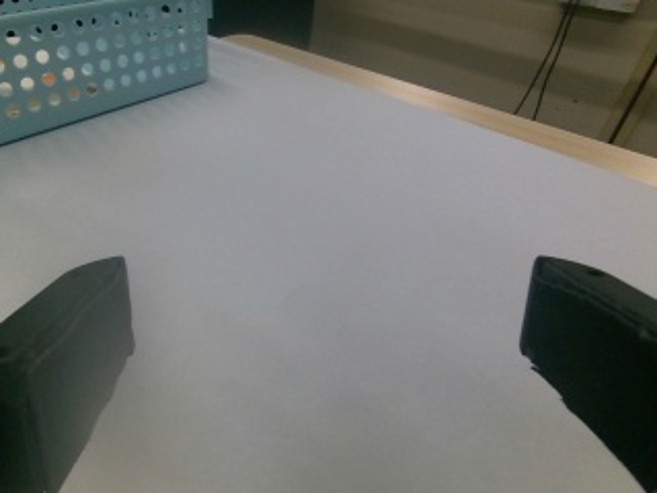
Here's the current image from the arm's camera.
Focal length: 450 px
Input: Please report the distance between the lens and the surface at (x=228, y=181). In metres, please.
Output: approximately 0.287 m
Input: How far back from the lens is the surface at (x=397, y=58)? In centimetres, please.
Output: approximately 147.7 cm
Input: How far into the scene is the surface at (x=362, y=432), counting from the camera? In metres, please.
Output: approximately 0.168 m
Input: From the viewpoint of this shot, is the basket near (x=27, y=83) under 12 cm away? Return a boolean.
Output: false
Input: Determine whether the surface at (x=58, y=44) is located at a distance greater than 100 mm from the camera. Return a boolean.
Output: true
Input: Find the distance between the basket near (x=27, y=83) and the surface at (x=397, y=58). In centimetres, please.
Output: approximately 135.2 cm
